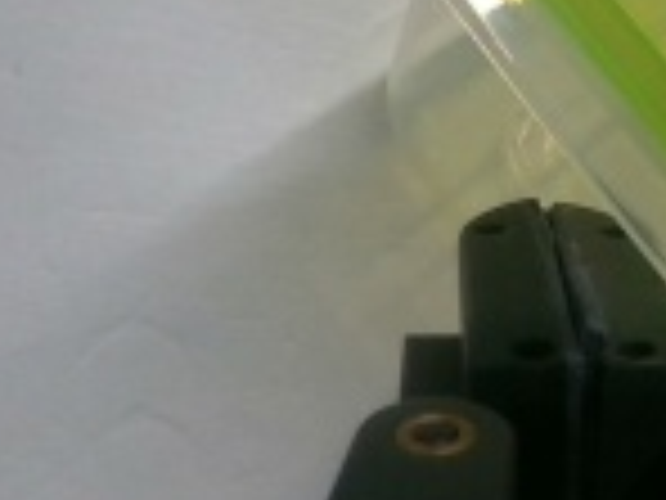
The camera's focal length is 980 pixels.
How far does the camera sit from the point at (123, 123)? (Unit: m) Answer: 0.124 m.
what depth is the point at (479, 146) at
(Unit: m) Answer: 0.134 m.
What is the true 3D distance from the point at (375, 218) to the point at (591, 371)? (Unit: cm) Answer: 5.5 cm.
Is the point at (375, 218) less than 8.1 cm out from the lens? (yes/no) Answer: No.
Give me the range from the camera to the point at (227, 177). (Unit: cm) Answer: 12.5 cm.
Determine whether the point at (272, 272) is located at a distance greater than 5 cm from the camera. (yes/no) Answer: Yes.
